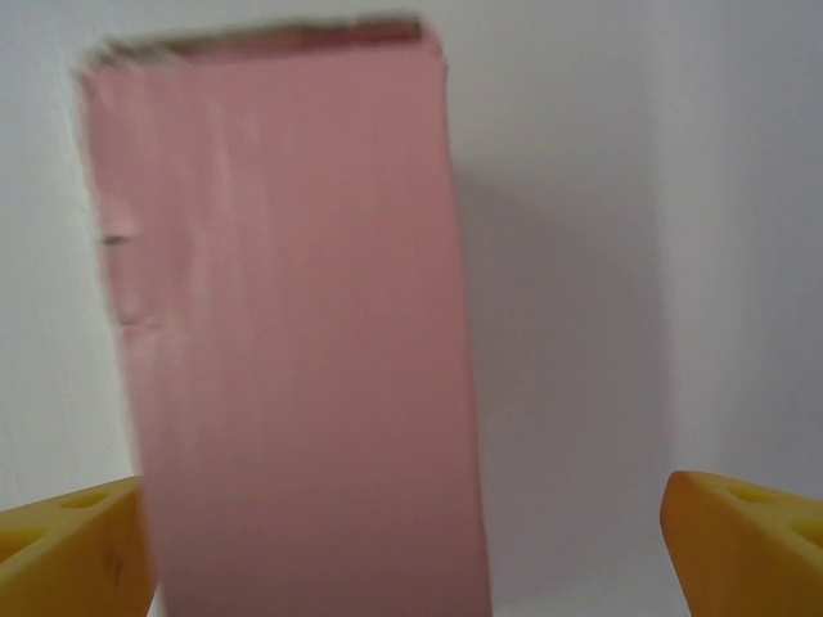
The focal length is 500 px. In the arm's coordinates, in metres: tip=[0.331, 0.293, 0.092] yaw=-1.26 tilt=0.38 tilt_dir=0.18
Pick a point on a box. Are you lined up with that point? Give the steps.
Box: at (283, 334)
Spot straight below the gripper: (419, 498)
Offset right in the image ≈ -0.018 m
Offset up in the image ≈ 0.034 m
Image right, in the arm's axes = (cos(yaw), sin(yaw)) = (cos(-1.26), sin(-1.26)) = (0.306, -0.952)
Image up, in the arm's axes = (-sin(yaw), cos(yaw)) = (0.952, 0.306)
Move = offset right × image right + offset up × image up = -0.018 × (0.306, -0.952) + 0.034 × (0.952, 0.306) = (0.027, 0.028) m
Goal = tip + move = (0.331, 0.293) + (0.027, 0.028) = (0.358, 0.321) m
Distance to move = √(0.027² + 0.028²) = 0.039 m
Lined up (within 0.02 m)? 0.039 ≥ 0.02, so no
